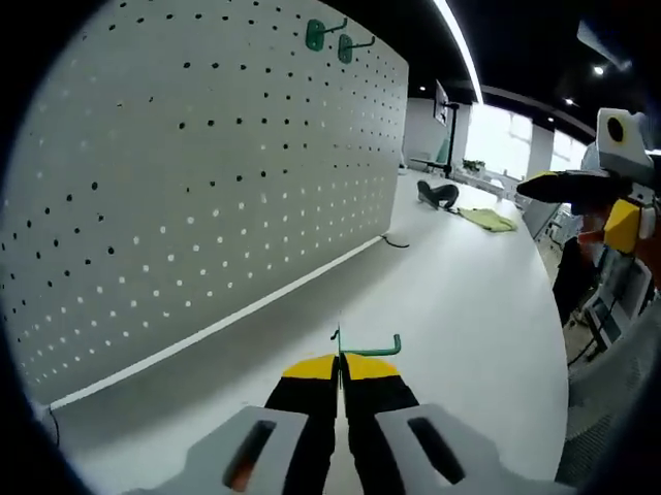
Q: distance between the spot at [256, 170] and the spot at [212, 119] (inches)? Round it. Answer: Around 3 inches
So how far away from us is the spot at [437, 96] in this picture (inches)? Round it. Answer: Around 52 inches
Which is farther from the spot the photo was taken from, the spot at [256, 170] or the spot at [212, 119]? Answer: The spot at [256, 170]
